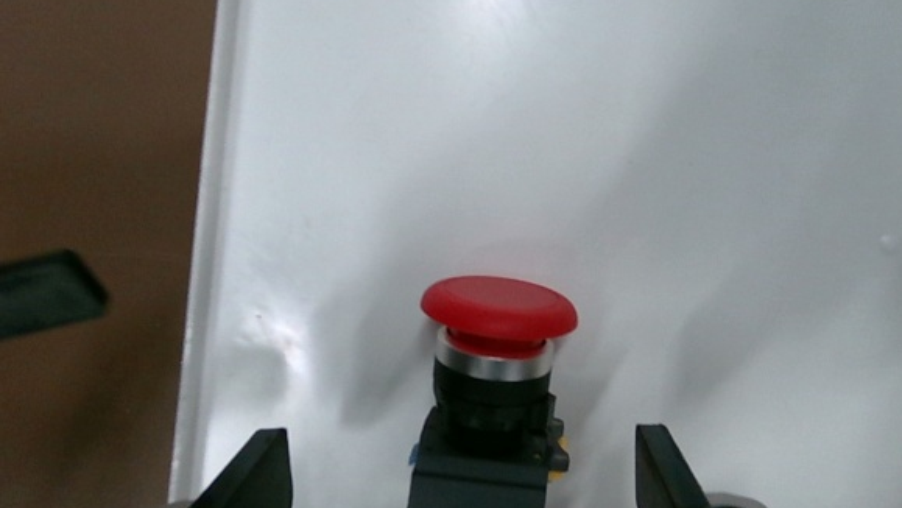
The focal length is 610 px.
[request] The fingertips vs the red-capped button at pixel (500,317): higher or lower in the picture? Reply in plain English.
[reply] The fingertips are lower in the picture.
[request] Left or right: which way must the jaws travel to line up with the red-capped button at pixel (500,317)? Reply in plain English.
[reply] The red-capped button at pixel (500,317)? right.
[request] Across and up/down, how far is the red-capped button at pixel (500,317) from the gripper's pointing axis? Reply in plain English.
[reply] The gripper should go 1.1 cm to the right and 2.2 cm up.
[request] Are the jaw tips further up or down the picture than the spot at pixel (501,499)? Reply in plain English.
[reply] The jaw tips are further up in the picture.
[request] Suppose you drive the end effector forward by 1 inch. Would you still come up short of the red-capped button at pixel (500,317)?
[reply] yes
